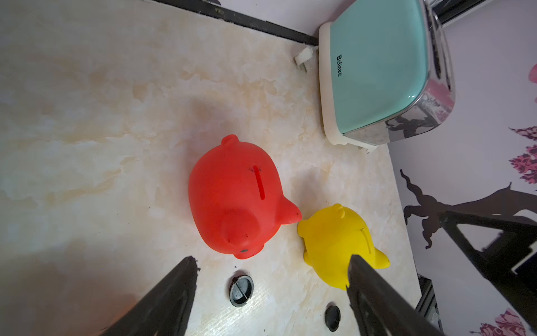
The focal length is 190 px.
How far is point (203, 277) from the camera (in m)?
0.232
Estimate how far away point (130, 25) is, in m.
0.224
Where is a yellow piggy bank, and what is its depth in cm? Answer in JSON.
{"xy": [336, 236], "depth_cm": 27.2}
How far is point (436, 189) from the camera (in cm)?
58.9
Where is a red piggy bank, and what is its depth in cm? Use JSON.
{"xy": [241, 208], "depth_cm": 16.8}
